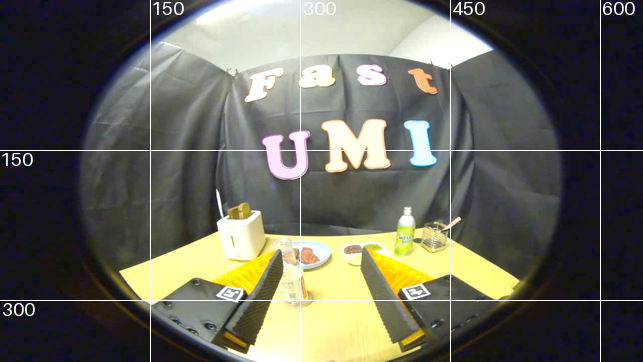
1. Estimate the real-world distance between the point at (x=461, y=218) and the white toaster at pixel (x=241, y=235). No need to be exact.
About 1.11m, straight-line.
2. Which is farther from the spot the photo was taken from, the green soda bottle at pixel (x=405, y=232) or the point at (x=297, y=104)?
That would be the point at (x=297, y=104).
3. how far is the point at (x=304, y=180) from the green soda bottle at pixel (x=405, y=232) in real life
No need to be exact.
Roughly 0.60m.
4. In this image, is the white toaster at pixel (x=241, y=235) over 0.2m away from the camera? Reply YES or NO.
YES.
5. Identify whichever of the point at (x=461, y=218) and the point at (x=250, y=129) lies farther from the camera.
Farther: the point at (x=250, y=129)
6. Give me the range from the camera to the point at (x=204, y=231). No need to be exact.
Roughly 0.76m from the viewpoint.
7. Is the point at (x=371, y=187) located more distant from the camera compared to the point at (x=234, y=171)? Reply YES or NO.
NO.
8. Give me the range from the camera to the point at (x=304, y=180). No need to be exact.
About 0.88m from the camera.
